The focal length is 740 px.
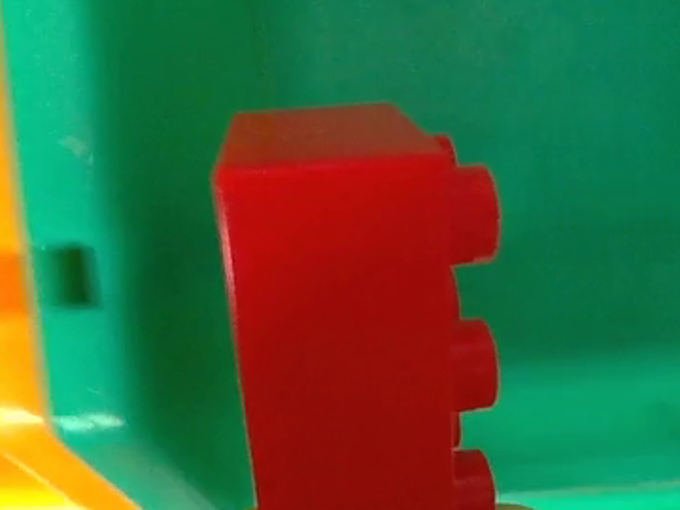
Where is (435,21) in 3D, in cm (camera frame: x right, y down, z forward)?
(1.9, -4.6, 14.6)

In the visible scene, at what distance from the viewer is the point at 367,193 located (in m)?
0.061

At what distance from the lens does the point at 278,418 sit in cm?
6.7

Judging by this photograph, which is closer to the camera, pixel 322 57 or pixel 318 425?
pixel 318 425

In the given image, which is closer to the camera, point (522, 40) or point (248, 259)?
point (248, 259)

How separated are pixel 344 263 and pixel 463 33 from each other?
0.318ft

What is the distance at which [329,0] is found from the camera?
0.148 meters

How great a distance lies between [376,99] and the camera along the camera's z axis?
5.83 inches

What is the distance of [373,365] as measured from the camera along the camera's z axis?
0.066m

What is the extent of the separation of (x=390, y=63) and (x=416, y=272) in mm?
93

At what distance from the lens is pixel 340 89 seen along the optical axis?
149 mm

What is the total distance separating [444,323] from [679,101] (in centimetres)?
10.0

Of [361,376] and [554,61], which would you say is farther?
[554,61]

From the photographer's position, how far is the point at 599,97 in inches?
5.59

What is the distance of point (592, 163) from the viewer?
0.469ft

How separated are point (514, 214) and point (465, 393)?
0.082 meters

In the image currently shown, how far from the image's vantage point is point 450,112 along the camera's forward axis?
0.146 meters

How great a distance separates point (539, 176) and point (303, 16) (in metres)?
0.057

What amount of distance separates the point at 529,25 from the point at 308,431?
4.14 inches

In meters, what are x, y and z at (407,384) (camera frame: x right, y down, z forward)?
(0.006, 0.012, 0.067)

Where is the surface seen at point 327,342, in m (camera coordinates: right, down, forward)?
(-0.001, 0.008, 0.065)
